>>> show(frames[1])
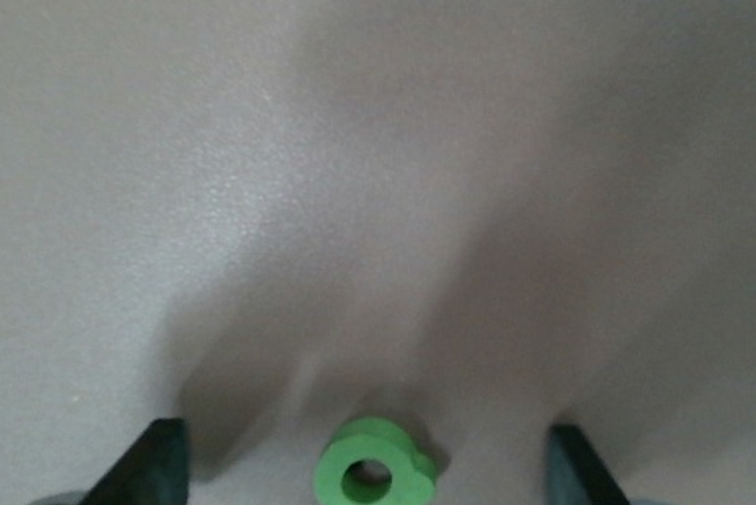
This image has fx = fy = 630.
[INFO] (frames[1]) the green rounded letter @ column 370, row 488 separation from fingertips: 19mm
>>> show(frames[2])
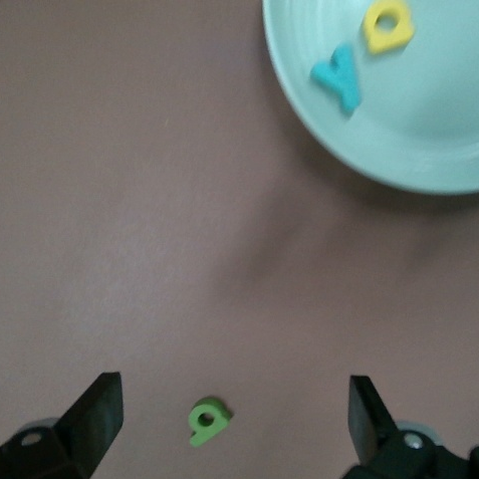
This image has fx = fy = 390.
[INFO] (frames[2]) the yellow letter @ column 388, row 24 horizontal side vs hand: right
